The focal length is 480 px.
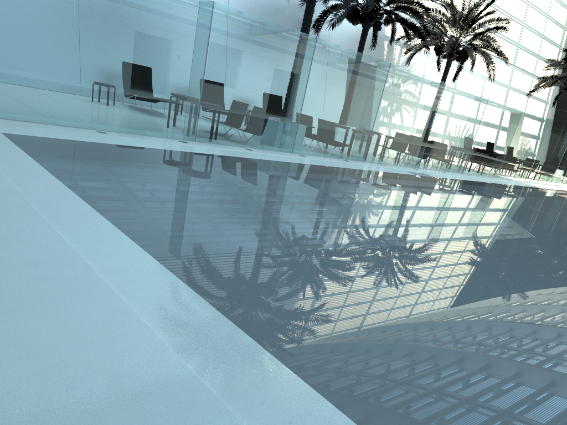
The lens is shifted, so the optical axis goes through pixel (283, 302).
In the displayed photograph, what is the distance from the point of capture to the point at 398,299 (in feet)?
14.2

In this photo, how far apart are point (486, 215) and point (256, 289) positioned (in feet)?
25.7

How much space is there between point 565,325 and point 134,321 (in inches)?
160

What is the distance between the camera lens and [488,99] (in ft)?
55.1

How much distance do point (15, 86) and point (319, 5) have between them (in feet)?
48.9

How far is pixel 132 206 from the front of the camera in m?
5.20

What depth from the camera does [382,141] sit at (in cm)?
1422

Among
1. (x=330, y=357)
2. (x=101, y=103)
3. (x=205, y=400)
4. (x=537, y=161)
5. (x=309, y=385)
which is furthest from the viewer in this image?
(x=537, y=161)

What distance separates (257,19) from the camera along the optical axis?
33.0ft

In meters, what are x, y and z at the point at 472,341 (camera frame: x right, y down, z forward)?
(1.50, 0.31, 3.84)

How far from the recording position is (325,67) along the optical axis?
11.7 metres

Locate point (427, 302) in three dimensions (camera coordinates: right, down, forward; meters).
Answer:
(1.33, 0.00, 4.44)

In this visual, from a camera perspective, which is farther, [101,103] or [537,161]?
[537,161]

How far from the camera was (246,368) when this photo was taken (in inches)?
108

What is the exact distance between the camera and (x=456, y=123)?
16.2 meters

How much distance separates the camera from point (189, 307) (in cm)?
328

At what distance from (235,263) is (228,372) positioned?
5.83 feet

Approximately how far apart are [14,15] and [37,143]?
2.22 meters

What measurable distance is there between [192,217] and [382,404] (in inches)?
132

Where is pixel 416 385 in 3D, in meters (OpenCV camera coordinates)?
(0.82, 0.52, 3.00)

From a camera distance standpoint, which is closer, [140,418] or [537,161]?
[140,418]

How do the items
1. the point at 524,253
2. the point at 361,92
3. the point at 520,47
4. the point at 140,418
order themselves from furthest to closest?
the point at 520,47, the point at 361,92, the point at 524,253, the point at 140,418
